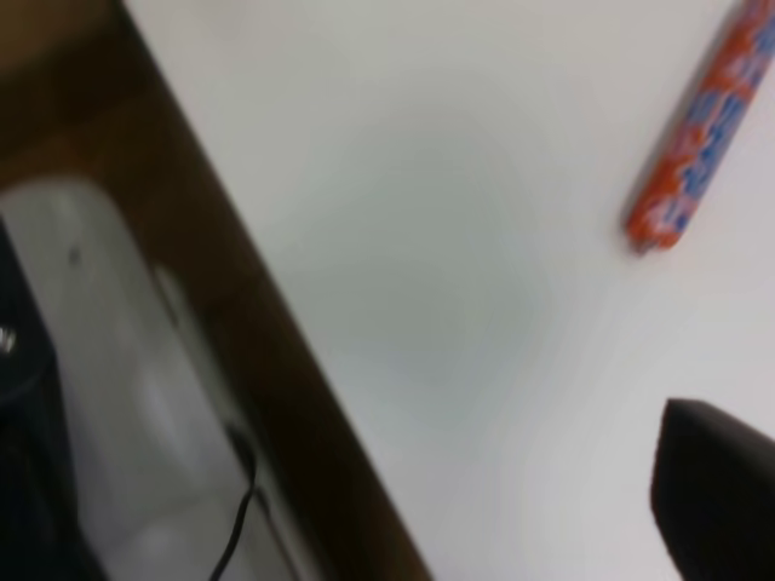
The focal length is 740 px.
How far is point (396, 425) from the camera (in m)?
0.341
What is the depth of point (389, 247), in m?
0.369
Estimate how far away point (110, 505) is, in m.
0.494
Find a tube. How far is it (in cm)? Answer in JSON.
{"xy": [698, 133], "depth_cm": 35.2}
